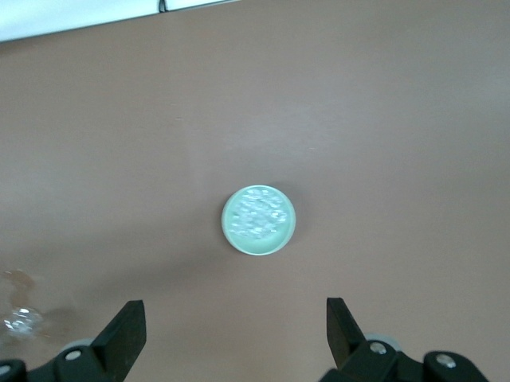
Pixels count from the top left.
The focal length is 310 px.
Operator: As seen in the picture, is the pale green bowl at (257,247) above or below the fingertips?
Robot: Above
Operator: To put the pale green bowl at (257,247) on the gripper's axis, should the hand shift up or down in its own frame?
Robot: Down
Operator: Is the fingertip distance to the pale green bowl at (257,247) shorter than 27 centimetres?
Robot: No
